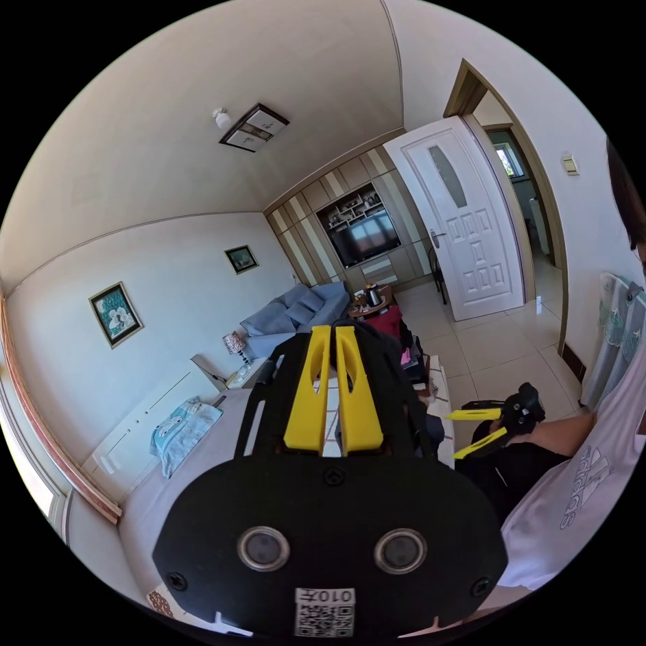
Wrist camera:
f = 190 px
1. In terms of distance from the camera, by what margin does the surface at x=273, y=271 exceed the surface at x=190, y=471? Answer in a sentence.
Measured from the camera, the surface at x=273, y=271 sits behind the surface at x=190, y=471 by 2.7 meters.
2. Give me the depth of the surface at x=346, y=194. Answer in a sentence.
Judging by eye, the surface at x=346, y=194 is 3.2 meters from the camera.
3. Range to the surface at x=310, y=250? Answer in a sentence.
Relative to the camera, the surface at x=310, y=250 sits at a depth of 3.9 meters.
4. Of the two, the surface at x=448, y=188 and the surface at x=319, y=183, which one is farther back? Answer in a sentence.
Of the surface at x=448, y=188 and the surface at x=319, y=183, the more remote from the camera is the surface at x=319, y=183.
